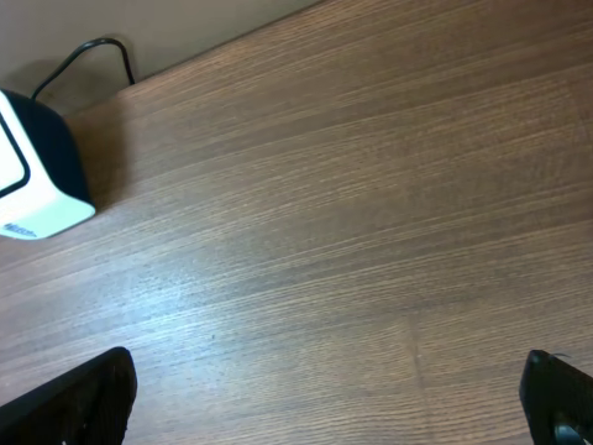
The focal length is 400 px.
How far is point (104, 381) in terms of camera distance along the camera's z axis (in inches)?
3.39

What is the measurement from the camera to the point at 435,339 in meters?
0.304

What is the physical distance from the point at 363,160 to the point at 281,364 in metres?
0.187

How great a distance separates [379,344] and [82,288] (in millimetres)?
296

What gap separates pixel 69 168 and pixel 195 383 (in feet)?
0.764

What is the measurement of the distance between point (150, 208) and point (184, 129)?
3.29 inches

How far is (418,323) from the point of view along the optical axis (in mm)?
310

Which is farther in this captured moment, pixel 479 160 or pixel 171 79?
pixel 171 79

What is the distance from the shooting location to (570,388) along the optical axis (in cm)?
7.2

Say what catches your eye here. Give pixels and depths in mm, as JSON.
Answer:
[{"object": "scanner", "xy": [5, 161], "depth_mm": 363}]

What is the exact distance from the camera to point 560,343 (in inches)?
10.90

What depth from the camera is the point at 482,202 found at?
0.305 m

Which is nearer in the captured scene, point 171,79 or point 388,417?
point 388,417

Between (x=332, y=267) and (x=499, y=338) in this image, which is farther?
(x=332, y=267)

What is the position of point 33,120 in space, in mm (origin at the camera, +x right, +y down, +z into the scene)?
(-232, -91, 373)

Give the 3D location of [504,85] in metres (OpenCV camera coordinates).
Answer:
(0.169, -0.111, 0.310)

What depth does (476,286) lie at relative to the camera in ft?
0.982

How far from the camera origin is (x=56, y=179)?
36.8 cm
